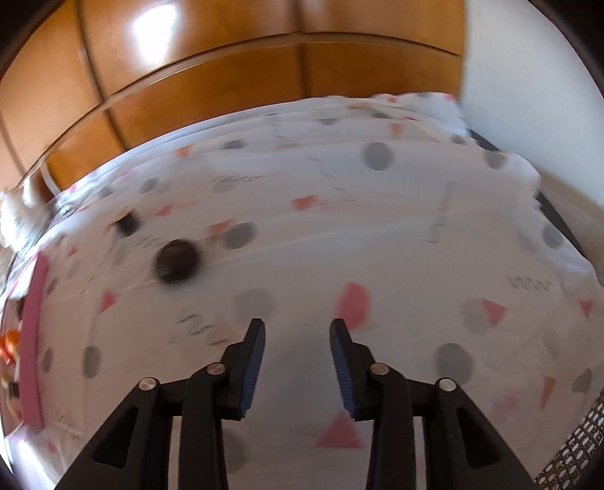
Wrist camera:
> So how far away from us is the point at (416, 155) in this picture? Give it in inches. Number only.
7.5
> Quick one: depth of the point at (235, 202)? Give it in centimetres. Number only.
23.1
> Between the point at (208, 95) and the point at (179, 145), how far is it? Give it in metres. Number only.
0.111
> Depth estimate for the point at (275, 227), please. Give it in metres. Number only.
0.201
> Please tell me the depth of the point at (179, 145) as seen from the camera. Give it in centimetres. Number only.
32.8
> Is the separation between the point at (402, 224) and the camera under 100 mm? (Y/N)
N.
